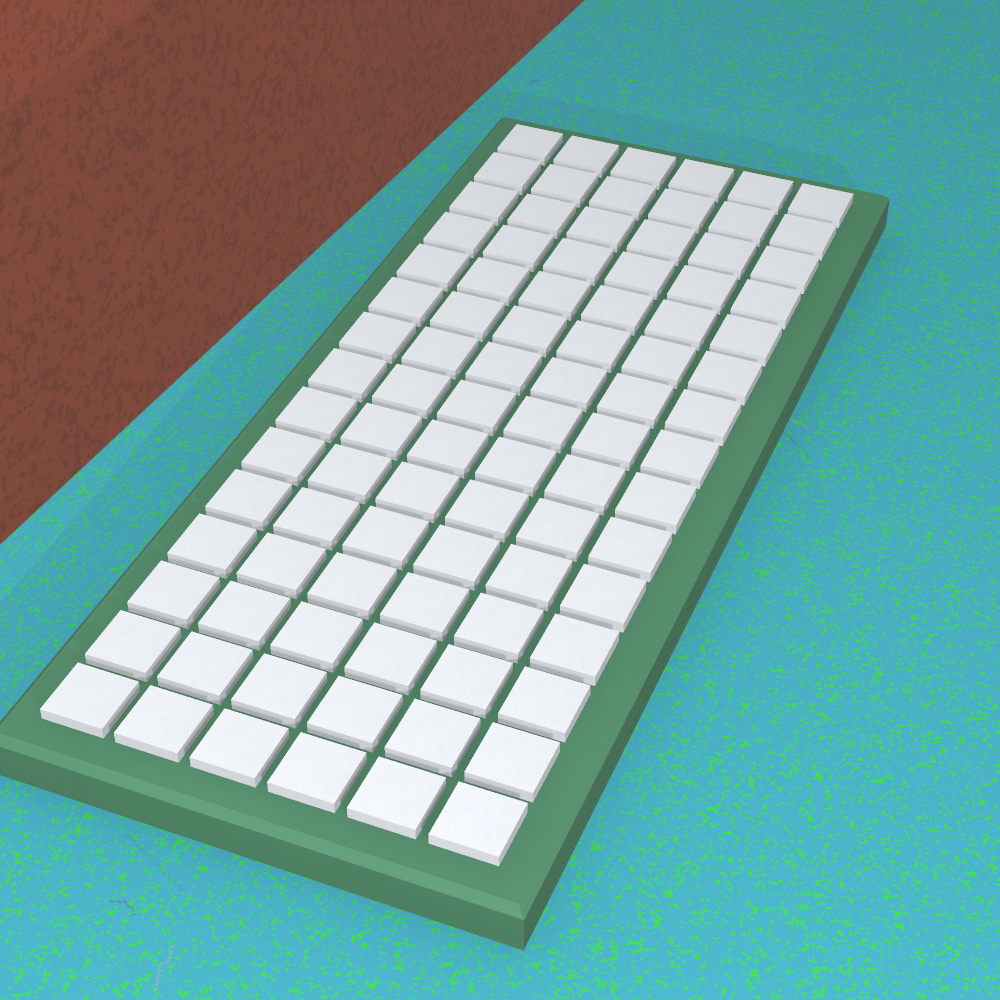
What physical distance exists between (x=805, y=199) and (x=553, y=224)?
7.8 cm

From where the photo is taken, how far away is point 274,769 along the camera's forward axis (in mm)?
445

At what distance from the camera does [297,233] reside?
3.920ft

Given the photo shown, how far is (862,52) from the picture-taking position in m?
0.727

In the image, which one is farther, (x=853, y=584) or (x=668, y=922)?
(x=853, y=584)

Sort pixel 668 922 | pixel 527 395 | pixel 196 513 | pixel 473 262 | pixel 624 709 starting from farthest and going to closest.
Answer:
pixel 473 262 > pixel 527 395 > pixel 196 513 > pixel 624 709 > pixel 668 922

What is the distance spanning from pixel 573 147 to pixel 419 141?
67.4 cm

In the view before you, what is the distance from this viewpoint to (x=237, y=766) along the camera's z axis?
0.441 m

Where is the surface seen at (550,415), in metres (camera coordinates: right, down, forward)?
(0.013, -0.022, 0.537)

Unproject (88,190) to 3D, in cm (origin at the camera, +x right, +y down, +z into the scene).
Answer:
(-20.1, -15.1, 99.4)

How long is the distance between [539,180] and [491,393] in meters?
0.110

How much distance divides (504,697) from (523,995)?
73 millimetres

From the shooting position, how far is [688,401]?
541 millimetres

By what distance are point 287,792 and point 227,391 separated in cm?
16.8

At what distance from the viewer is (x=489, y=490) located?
51.3 centimetres

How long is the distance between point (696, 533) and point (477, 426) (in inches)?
2.68

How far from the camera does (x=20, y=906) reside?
434mm

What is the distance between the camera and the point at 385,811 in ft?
1.416

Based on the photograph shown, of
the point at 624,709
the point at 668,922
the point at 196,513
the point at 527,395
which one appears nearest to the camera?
the point at 668,922

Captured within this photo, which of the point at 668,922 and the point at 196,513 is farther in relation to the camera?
the point at 196,513

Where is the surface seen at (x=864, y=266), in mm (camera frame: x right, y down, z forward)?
(110, -71, 615)

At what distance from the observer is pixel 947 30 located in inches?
29.13

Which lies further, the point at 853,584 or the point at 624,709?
the point at 853,584
